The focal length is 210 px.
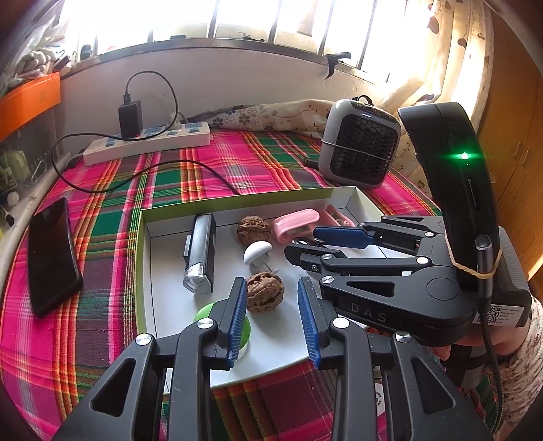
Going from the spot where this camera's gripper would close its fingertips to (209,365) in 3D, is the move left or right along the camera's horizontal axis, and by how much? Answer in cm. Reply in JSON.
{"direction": "left", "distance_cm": 2.4}

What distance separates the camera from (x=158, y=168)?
0.895 feet

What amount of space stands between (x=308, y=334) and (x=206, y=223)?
0.121 meters

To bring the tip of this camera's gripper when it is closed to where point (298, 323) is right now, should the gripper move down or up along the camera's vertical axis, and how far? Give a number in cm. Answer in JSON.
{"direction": "down", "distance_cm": 3.6}

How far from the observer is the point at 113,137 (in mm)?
288

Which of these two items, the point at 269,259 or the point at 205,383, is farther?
the point at 269,259

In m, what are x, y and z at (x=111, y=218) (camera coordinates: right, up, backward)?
(-0.182, 0.013, -0.187)

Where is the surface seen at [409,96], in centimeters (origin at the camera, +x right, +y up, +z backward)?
(39.1, 38.2, -40.6)

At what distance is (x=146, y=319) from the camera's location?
111 mm

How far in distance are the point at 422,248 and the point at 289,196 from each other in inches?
5.47

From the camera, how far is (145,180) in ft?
0.809

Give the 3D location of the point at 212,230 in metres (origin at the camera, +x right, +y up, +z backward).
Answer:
(-0.049, 0.000, -0.170)

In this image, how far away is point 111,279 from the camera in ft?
0.462

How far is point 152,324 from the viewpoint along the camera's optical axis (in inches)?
4.66

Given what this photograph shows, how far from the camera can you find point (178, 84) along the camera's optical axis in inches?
13.38

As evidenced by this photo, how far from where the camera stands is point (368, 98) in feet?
0.885

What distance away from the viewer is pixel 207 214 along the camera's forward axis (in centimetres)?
17.5

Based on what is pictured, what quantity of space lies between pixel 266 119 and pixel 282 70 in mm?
148

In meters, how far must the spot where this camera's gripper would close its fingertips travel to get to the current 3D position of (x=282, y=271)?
0.050

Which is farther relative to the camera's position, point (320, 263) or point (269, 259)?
point (269, 259)

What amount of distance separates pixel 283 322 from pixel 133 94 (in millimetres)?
508

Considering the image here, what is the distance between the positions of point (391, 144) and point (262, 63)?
1.127ft

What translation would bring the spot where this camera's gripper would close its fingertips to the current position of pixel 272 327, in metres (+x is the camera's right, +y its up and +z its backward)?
(0.001, -0.037, -0.011)

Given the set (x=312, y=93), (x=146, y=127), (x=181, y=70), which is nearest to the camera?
(x=181, y=70)

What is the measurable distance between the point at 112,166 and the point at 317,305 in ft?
1.204

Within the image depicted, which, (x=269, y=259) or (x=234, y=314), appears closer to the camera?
(x=234, y=314)

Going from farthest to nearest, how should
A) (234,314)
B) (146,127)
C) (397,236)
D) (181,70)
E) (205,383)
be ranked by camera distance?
(146,127)
(181,70)
(397,236)
(234,314)
(205,383)
